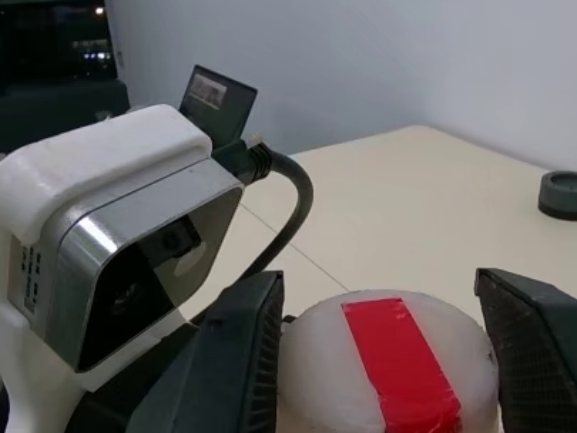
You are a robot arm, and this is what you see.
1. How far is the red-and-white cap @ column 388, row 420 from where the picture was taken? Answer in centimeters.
7.9
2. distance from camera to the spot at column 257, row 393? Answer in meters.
0.067
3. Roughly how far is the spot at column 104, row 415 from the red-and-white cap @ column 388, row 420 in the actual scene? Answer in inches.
3.4
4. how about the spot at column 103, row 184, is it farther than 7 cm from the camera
yes
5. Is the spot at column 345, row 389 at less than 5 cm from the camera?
no
